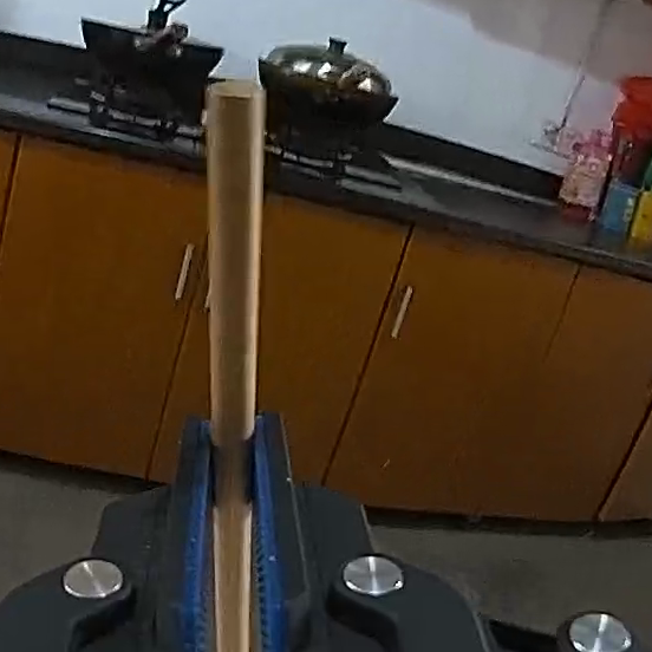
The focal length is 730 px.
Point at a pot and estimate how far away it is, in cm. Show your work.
Pixel: (317, 84)
Edge pixels: (261, 81), (389, 81)
Apparent size = 389 - 261 = 128 px
Physical size: about 27.6 cm
Distance = focal length * physical size / apparent size = 730 * 27.6 / 128 = 157.4 cm
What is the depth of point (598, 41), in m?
1.890
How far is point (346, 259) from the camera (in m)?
1.397
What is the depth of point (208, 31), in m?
1.787
